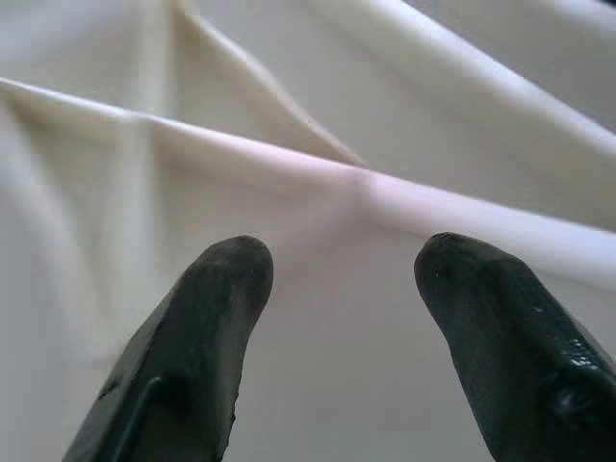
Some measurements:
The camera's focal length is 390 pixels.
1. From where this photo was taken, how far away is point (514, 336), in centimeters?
6.2
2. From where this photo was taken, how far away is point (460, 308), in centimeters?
7.8
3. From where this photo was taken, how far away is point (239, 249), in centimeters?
8.7
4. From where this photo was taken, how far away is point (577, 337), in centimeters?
5.9
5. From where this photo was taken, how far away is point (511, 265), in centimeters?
7.3
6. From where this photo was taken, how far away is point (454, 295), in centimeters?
8.1
